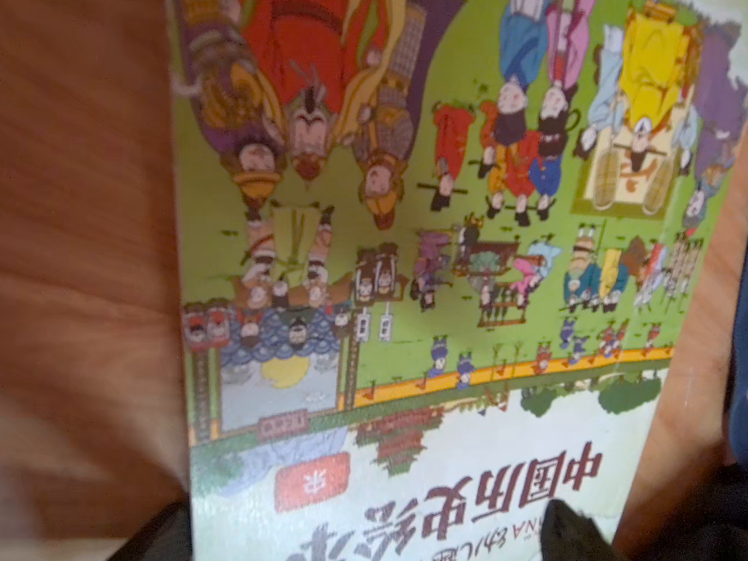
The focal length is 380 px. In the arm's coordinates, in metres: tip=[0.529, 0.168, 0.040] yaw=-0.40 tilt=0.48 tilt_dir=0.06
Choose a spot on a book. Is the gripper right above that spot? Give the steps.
Book: pixel (457, 157)
Where the gripper would land: (334, 481)
Gap right in the picture ~ 0.032 m
Gap up in the picture ~ 0.083 m
Picture right, in the arm's axes = (cos(yaw), sin(yaw)) = (cos(-0.40), sin(-0.40)) = (0.921, -0.389)
Picture up, in the arm's axes = (-sin(yaw), cos(yaw)) = (0.389, 0.921)
Move = gap right * picture right + gap up * picture up = 0.032 * (0.921, -0.389) + 0.083 * (0.389, 0.921) = (0.062, 0.064) m
Target = tip + move = (0.529, 0.168) + (0.062, 0.064) = (0.591, 0.232) m
Distance to move = sqrt(0.062**2 + 0.064**2) = 0.089 m
Lined up (within 0.02 m)? 0.089 >= 0.02, so no
